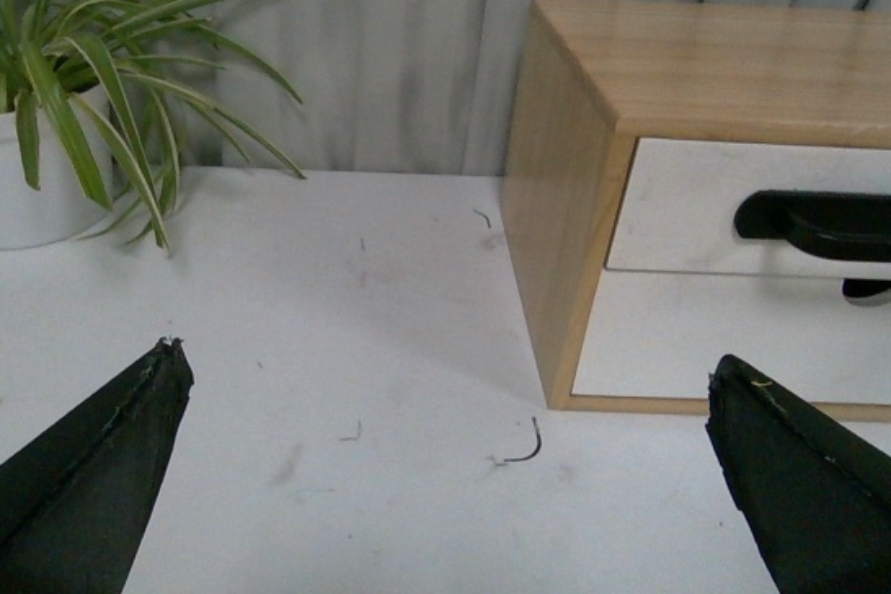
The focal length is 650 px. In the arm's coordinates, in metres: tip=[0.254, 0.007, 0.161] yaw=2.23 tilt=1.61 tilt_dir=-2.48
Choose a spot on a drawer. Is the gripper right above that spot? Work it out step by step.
Drawer: pixel (686, 186)
Where the gripper would land: below the picture
Gap right in the picture ≈ 0.152 m
Gap up in the picture ≈ 0.224 m
Picture right, in the arm's axes = (cos(yaw), sin(yaw)) = (cos(2.23), sin(2.23)) = (-0.612, 0.790)
Picture up, in the arm's axes = (-sin(yaw), cos(yaw)) = (-0.790, -0.612)
Move = gap right × picture right + gap up × picture up = 0.152 × (-0.612, 0.790) + 0.224 × (-0.790, -0.612) = (-0.270, -0.017) m
Target = tip + move = (0.254, 0.007) + (-0.270, -0.017) = (-0.016, -0.010) m
Distance to move = √((-0.270)² + (-0.017)²) = 0.271 m
Lined up (within 0.02 m)? 0.271 ≥ 0.02, so no
